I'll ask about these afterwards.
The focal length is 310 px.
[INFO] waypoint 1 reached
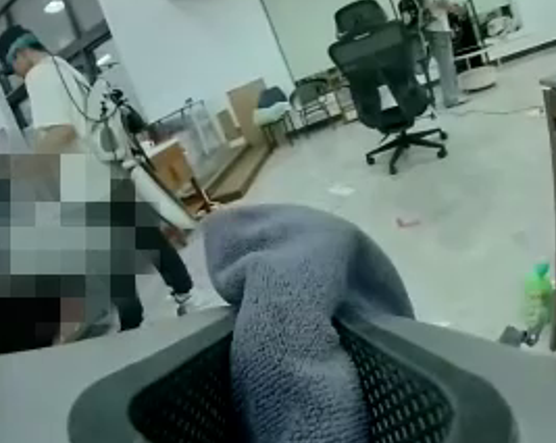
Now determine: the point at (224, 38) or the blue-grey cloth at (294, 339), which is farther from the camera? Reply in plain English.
The point at (224, 38) is farther.
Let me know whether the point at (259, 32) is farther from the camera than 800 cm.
no
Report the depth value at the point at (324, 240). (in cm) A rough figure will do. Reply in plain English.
It's 11 cm away.
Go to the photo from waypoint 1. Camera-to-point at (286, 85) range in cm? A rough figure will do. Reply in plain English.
It's roughly 418 cm from the lens.
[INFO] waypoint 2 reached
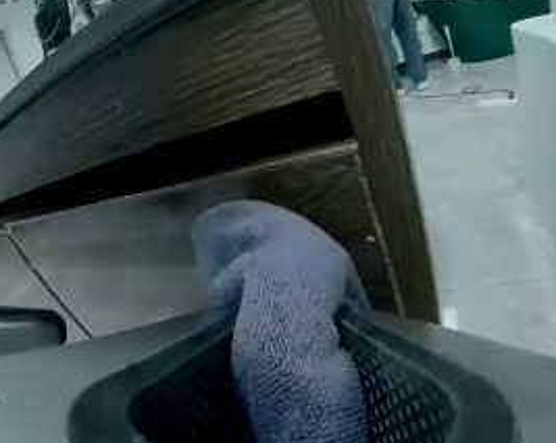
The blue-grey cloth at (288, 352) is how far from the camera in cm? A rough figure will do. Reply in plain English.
The depth is 9 cm.
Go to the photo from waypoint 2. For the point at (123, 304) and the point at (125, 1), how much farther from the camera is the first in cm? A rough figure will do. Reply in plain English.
The gap is 17 cm.
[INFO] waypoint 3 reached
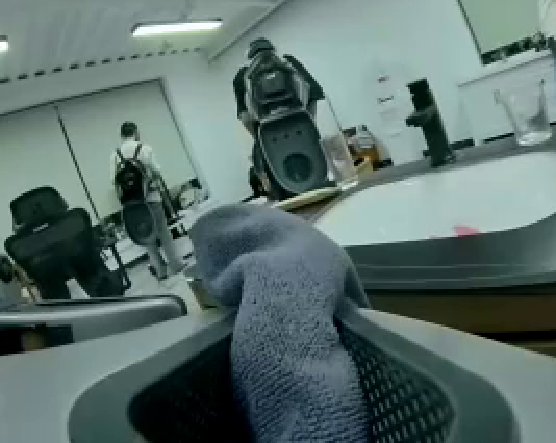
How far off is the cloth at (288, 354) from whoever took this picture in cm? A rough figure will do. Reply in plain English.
It's roughly 9 cm from the lens.
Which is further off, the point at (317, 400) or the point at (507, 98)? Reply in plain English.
The point at (507, 98), I'd say.
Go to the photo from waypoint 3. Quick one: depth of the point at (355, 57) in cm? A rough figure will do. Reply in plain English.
Approximately 355 cm.
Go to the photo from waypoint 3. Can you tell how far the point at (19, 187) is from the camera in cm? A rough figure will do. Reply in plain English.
About 342 cm.
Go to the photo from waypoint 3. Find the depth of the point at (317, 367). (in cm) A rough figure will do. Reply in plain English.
Around 9 cm.
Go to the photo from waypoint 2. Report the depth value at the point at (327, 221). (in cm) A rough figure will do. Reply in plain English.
Maybe 15 cm.
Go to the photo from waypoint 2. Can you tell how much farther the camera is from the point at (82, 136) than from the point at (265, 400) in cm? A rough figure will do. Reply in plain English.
It's 7 cm farther away.
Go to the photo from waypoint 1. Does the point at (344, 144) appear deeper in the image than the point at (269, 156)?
no
